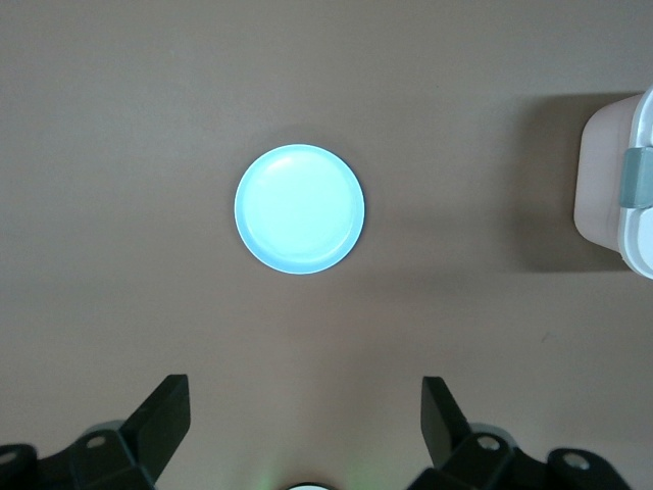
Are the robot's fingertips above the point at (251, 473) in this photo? Yes.
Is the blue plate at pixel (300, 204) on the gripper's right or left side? The blue plate at pixel (300, 204)? left.
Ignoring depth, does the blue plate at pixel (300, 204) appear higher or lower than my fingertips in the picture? The blue plate at pixel (300, 204) is higher in the picture.
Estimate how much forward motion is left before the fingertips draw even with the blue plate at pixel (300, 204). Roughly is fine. It's 0.42 meters.
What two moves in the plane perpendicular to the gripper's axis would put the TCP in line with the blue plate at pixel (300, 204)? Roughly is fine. Move the gripper 0.03 meters to the left and 0.09 meters up.
